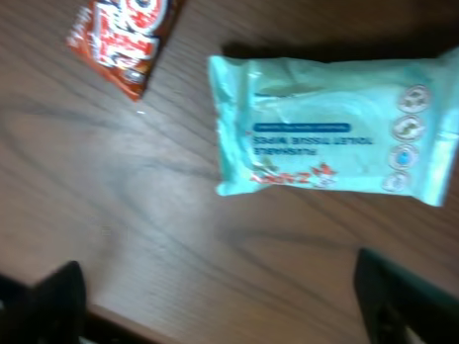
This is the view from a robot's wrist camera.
> up or down, tool frame, gripper line to the mint packet seen at (337, 126), how far
Use a full sentence.
In the gripper frame, the vertical correction needed to align with the mint packet seen at (337, 126) is 21 millimeters up.
> Does the mint packet seen at (337, 126) sit on the left-hand side of the gripper in this picture?
no
> offset fingertips→the red snack packet seen at (122, 27), gripper frame, all three axes
Use a full sentence.
The gripper-frame move from the fingertips to the red snack packet seen at (122, 27) is 46 millimeters left, 67 millimeters up and 106 millimeters forward.
